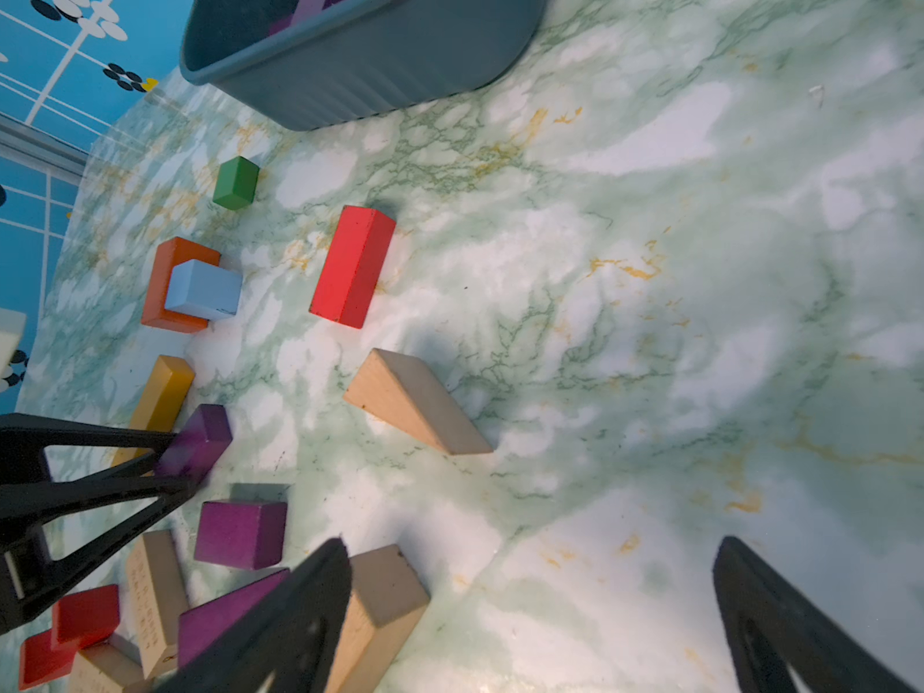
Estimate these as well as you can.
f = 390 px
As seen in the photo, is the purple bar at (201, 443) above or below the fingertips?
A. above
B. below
A
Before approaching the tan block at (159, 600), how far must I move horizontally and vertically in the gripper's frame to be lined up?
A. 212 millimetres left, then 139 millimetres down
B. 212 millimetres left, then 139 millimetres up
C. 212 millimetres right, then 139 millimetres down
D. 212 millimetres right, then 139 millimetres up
A
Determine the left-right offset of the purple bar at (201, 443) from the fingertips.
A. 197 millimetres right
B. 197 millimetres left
B
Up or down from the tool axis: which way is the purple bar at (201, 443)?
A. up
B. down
B
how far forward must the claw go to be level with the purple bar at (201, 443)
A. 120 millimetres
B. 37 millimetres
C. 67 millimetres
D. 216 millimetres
A
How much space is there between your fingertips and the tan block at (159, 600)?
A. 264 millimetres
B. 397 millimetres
A
